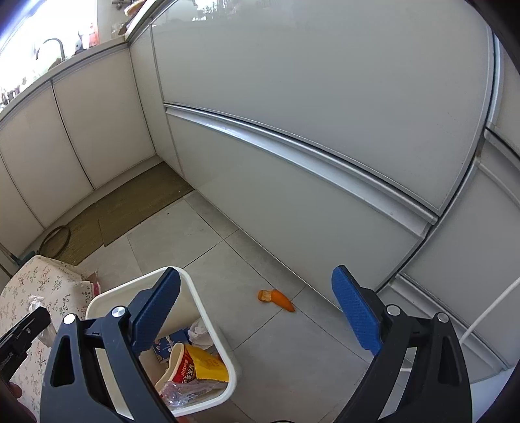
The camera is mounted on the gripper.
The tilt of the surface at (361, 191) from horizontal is 69 deg.
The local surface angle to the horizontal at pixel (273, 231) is 89 deg.
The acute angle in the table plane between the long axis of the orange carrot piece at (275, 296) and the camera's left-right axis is 24 deg.
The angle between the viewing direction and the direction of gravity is 44 deg.
